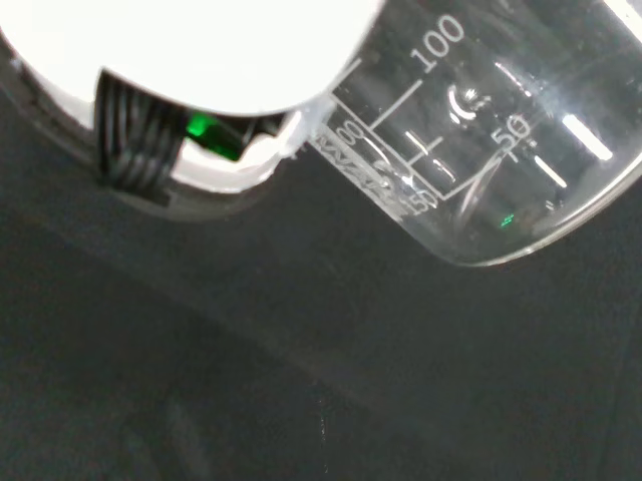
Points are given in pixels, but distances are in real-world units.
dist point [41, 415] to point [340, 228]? About 5.5 inches apart.
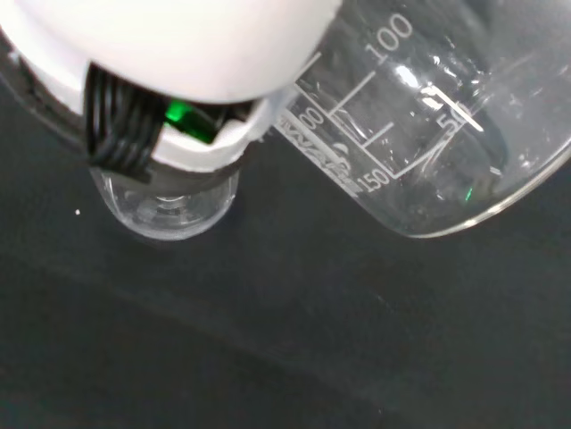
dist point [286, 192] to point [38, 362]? About 5.2 inches apart.
